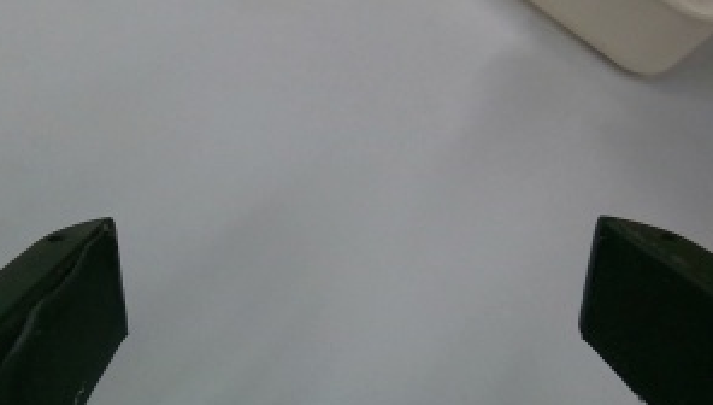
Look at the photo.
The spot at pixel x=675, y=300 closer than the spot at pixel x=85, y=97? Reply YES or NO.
YES
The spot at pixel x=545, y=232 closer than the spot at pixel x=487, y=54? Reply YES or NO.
YES
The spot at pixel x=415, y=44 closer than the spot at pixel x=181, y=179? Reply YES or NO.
NO
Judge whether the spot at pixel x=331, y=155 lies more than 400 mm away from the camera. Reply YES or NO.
NO
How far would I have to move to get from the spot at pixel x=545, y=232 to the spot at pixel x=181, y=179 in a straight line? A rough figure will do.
My estimate is 163 mm.
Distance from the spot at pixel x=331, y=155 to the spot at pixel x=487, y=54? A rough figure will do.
About 122 mm.
